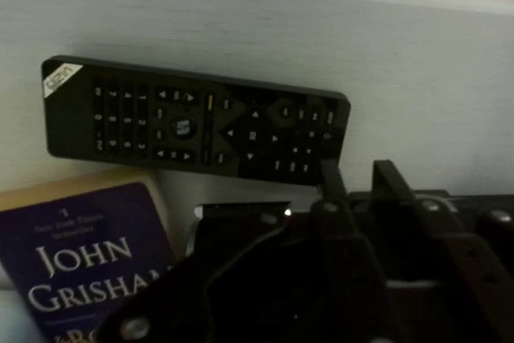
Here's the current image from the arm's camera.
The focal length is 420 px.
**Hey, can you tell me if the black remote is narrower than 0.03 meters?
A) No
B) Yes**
A

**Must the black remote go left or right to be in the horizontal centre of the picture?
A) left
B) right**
B

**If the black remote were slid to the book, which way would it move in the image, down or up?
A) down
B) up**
A

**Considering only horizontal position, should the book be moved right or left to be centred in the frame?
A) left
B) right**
B

